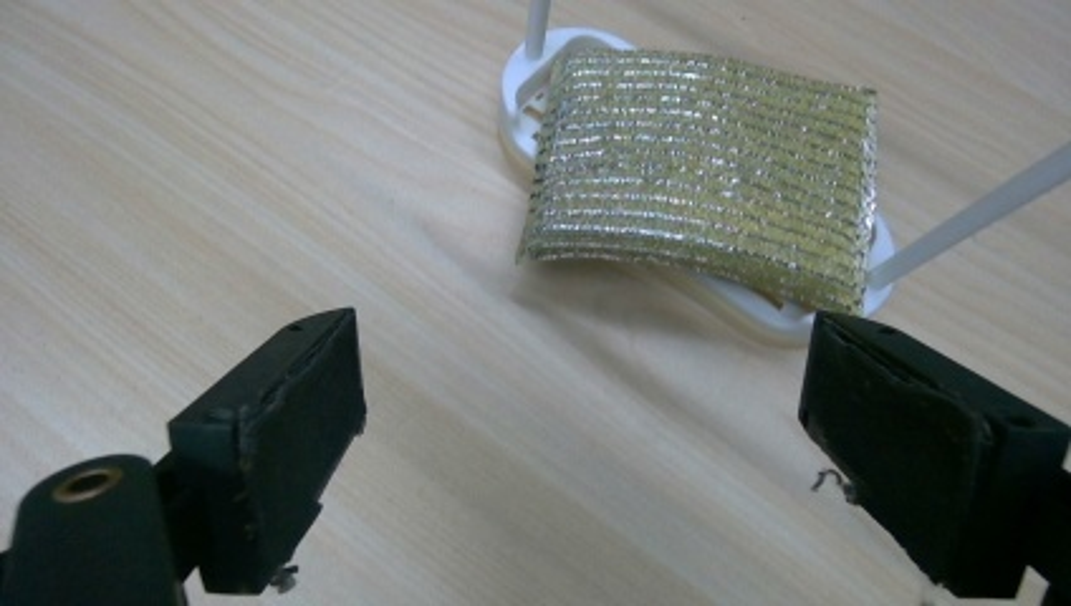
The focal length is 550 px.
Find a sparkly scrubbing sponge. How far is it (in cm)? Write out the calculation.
Pixel: (703, 160)
Opposite edges: (539, 144), (873, 200)
Size in the image = sqrt((873 - 539)**2 + (200 - 144)**2) = 339 px
Physical size ~ 11.7 cm
Depth = focal length * physical size / size in the image = 550 * 11.7 / 339 = 19.0 cm
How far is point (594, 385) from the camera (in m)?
0.200
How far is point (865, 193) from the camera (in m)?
0.187
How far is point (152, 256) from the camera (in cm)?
20.4
